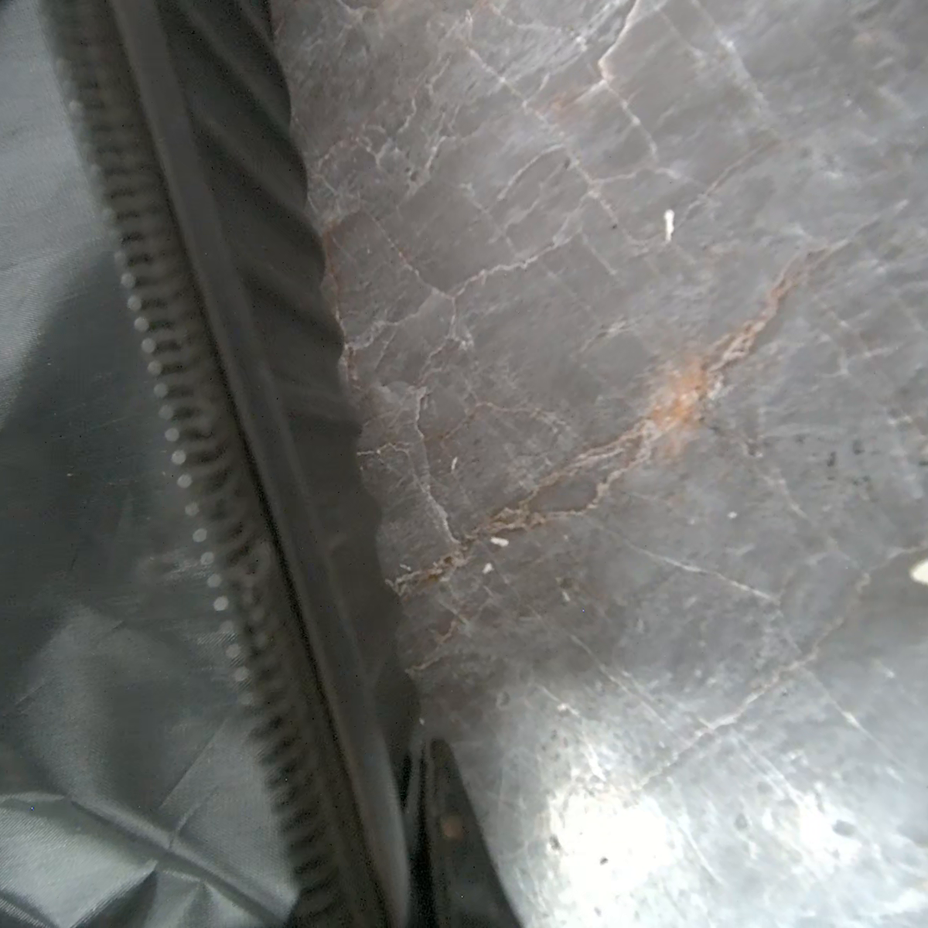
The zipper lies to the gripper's left.
